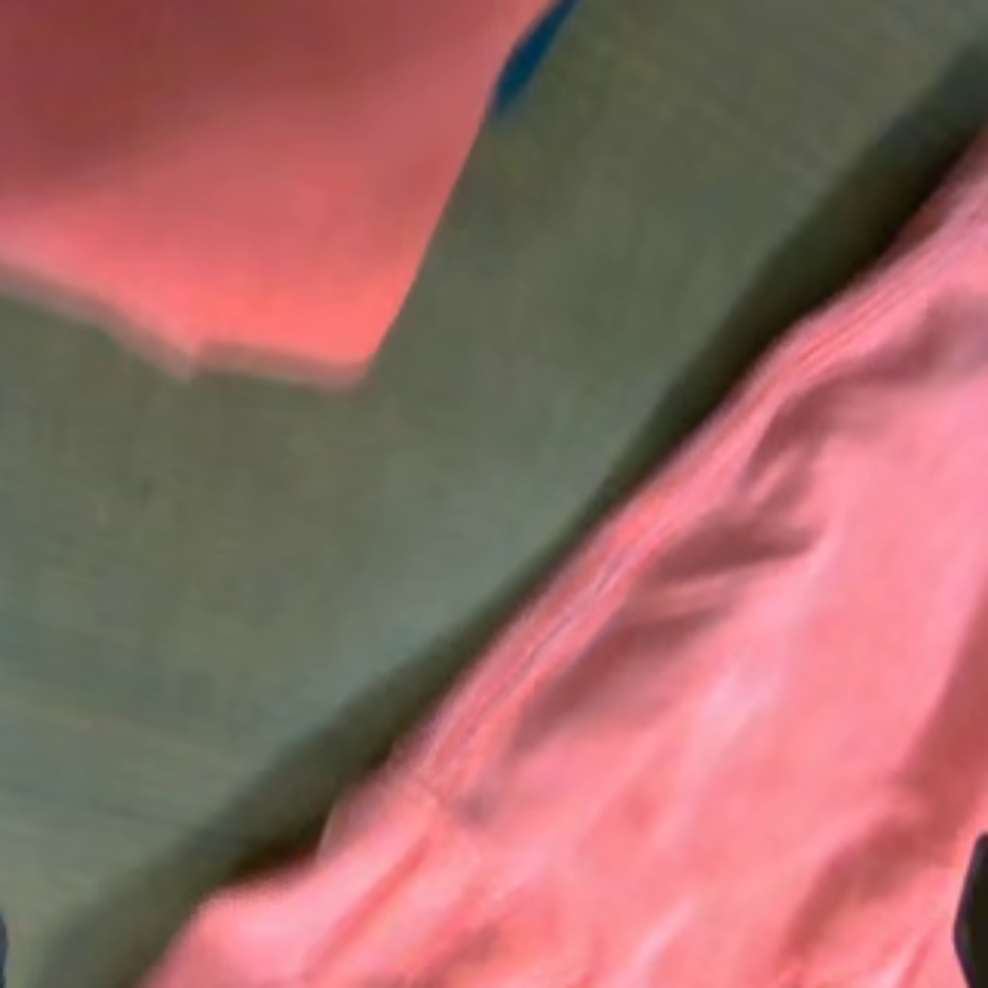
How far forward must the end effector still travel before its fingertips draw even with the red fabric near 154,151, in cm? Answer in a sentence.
The axial distance from the jaws to the red fabric near 154,151 is 5 centimeters.
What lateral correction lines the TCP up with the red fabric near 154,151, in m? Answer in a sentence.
Compared with the fingertips, the red fabric near 154,151 sits off to the side by 0.04 meters to the left.
